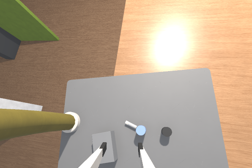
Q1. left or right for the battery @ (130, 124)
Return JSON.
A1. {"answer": "right"}

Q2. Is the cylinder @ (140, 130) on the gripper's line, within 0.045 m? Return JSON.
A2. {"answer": false}

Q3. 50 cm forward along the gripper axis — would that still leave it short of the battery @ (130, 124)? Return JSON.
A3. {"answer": false}

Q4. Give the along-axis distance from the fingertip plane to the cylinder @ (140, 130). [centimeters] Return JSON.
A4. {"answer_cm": 28.7}

